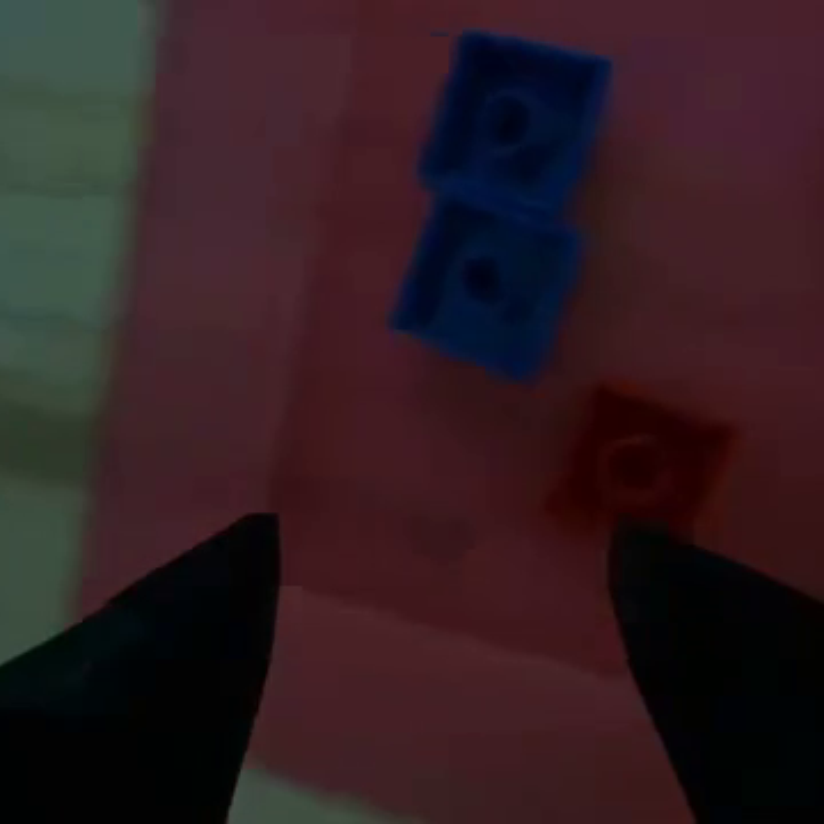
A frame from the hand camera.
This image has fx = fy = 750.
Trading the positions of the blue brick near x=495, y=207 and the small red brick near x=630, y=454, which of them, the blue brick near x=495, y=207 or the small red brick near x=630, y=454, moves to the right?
the blue brick
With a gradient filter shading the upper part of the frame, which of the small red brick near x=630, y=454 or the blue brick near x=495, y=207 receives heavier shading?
the blue brick
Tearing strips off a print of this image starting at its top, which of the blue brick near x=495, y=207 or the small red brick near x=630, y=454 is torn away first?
the blue brick
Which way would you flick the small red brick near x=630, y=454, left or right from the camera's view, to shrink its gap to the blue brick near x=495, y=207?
left
